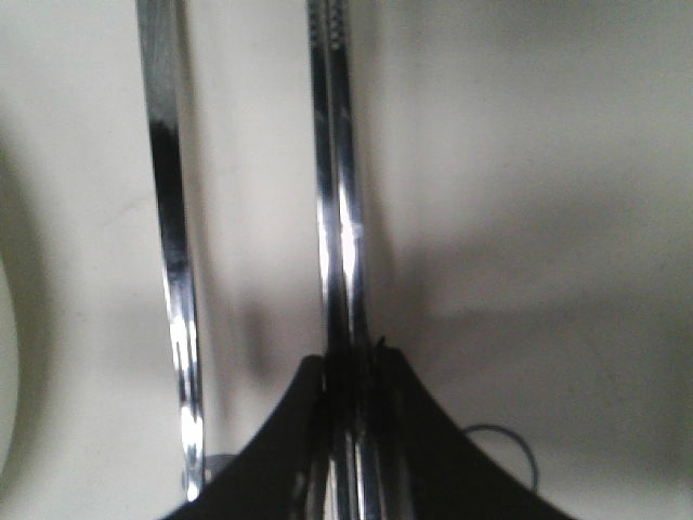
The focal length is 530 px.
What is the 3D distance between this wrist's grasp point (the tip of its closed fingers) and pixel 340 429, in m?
0.02

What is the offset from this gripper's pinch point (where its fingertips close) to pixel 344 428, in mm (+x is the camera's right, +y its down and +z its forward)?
(-3, 11, 11)

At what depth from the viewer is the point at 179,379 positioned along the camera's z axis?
135mm

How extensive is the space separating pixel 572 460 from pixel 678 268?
0.05 metres

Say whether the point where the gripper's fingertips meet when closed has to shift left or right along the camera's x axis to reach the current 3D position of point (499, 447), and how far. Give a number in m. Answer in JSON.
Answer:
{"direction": "right", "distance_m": 0.035}

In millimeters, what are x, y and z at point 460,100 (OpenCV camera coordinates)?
(26, -33, 118)

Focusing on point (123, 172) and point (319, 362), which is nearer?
point (319, 362)

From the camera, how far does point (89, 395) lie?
0.466ft

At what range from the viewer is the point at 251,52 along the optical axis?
12.3 centimetres

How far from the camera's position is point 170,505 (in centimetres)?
14.4

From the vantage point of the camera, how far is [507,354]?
0.12 metres

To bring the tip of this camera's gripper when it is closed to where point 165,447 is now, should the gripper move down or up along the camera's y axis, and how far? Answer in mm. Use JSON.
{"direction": "down", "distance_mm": 21}

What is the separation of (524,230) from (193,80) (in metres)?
0.08

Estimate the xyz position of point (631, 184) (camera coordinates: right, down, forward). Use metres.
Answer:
(0.062, -0.014, 0.116)

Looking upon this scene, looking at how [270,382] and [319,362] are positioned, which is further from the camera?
[270,382]

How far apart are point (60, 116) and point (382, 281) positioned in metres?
0.09

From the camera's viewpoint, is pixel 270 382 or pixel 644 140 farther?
pixel 270 382

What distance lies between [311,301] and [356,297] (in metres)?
0.01

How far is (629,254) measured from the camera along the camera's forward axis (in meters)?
0.12

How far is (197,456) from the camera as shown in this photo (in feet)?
0.44

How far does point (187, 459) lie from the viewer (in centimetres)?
13.5

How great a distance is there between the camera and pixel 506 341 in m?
0.12

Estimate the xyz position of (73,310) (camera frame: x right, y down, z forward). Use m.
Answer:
(-0.070, 0.016, 0.139)

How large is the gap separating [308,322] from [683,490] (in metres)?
0.10

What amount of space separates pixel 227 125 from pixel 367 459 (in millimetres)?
86
